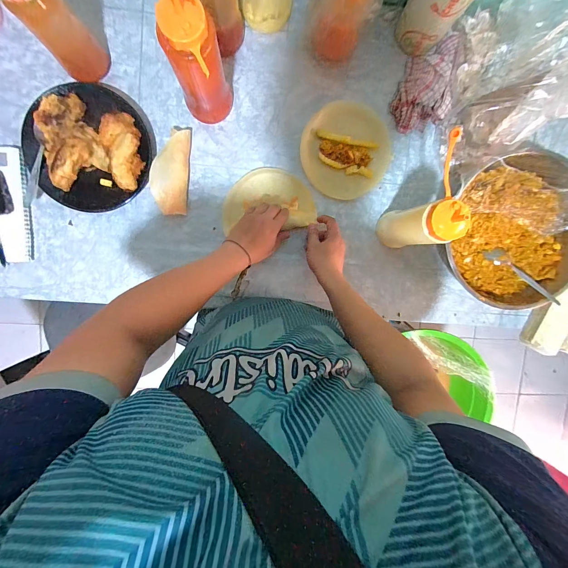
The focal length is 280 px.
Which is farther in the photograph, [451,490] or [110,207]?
[110,207]

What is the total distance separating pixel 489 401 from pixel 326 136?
2.701 feet

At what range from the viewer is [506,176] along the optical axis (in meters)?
0.531

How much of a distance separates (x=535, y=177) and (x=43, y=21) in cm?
84.9

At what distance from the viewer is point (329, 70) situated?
559 millimetres

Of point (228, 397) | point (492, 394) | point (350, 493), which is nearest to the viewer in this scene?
point (350, 493)

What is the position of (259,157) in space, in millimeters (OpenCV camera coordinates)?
(-49, -255, 566)

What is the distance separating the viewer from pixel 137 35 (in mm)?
522

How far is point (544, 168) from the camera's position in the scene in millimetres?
542

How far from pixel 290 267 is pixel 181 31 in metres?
0.396

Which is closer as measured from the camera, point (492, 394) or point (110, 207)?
point (110, 207)

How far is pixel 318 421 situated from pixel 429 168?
0.575 metres

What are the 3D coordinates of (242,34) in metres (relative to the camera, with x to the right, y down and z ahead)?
(-0.079, -0.469, 0.530)

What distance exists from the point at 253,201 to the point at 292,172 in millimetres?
100

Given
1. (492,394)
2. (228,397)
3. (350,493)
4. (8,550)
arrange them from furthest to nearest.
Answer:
(492,394), (228,397), (350,493), (8,550)

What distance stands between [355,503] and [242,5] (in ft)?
2.366

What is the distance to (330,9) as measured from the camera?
0.460 meters

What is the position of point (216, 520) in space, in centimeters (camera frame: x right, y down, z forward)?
(-3.5, 12.4, 14.7)

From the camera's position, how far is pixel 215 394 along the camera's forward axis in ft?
0.842

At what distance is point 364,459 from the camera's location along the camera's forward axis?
0.188 metres

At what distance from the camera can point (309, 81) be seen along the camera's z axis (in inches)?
22.03

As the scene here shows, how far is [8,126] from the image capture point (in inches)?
20.66
